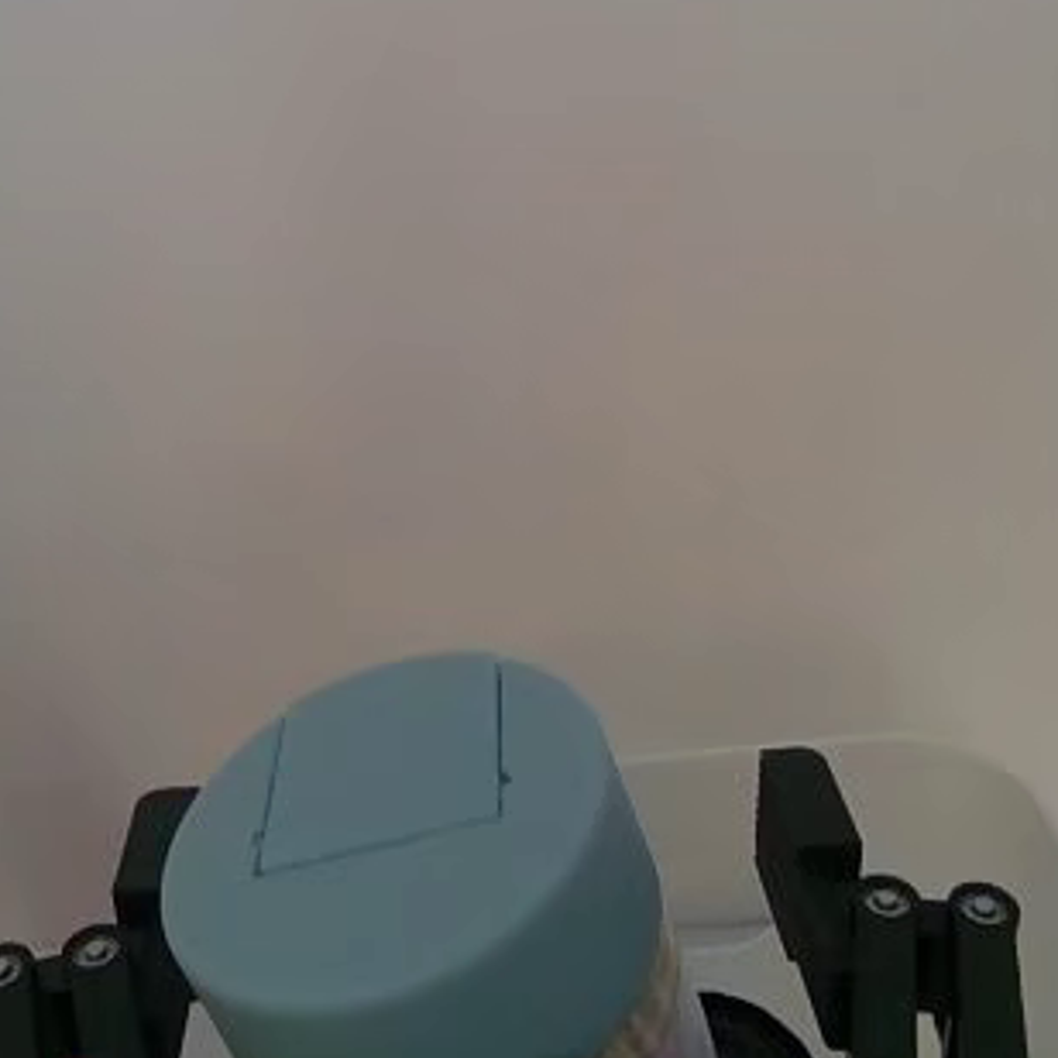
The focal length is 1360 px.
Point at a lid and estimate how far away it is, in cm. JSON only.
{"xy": [427, 887], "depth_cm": 12.2}
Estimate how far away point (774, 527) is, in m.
0.372
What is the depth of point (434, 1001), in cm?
11.4
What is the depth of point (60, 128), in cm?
35.4
